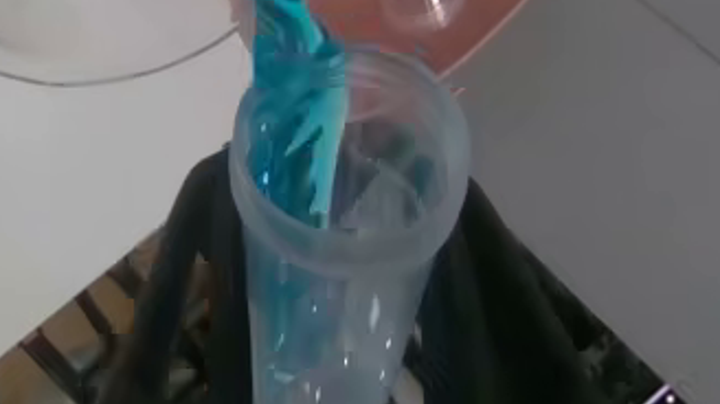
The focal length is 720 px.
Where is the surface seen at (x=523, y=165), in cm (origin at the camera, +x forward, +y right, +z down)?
(51.8, 11.2, -2.5)

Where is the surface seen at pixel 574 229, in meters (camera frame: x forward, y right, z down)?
(0.505, 0.143, 0.019)

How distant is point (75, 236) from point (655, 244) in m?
0.342

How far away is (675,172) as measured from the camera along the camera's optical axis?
436mm

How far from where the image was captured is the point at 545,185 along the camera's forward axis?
510 millimetres

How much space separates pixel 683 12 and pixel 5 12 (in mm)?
329

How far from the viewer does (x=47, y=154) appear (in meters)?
0.268

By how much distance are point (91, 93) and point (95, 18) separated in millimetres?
36

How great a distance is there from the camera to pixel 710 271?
0.443 metres

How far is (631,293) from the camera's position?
488mm

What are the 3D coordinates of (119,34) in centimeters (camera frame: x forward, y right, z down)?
(25.0, -8.7, -6.1)

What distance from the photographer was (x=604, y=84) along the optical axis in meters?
0.448

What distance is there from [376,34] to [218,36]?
0.068 m

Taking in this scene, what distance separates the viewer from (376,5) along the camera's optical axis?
0.273 m

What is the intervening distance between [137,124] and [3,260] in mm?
86

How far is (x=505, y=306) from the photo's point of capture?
0.092m

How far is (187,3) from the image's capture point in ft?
0.865
